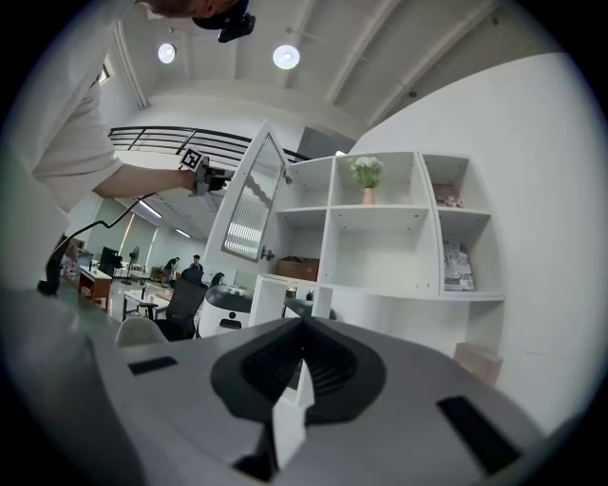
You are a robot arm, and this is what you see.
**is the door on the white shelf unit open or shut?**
it's open.

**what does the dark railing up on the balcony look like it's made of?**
probably metal

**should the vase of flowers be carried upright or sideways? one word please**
upright

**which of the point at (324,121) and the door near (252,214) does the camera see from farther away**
the point at (324,121)

